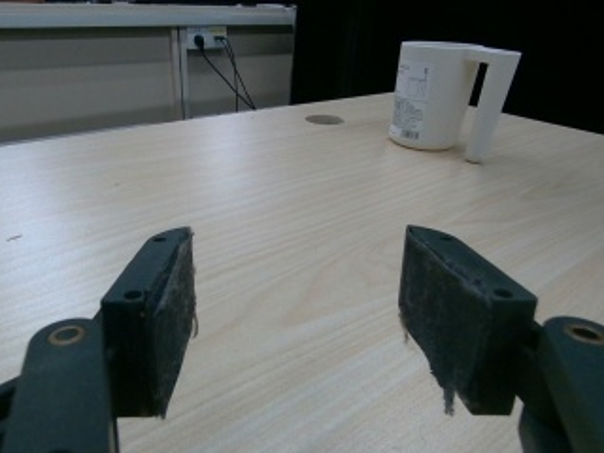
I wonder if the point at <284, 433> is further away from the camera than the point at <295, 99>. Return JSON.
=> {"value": false}
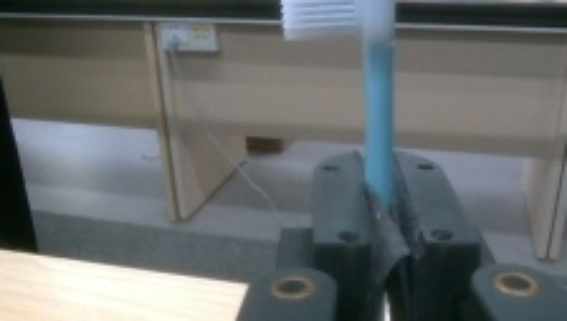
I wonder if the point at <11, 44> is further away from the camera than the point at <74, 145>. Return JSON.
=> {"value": false}
